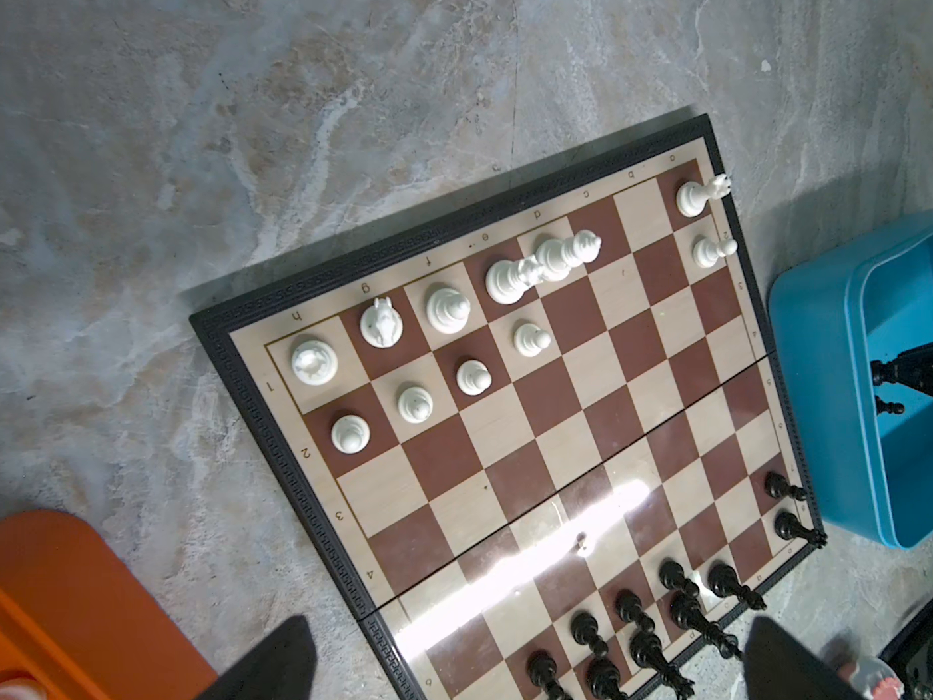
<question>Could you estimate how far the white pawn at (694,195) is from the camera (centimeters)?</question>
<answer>Depth: 26 centimeters.</answer>
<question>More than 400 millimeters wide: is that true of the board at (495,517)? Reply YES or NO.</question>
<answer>NO</answer>
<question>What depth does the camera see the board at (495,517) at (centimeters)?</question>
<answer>It's about 23 centimeters away.</answer>
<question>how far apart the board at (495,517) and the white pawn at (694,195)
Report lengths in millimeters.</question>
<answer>Just about 200 millimeters.</answer>
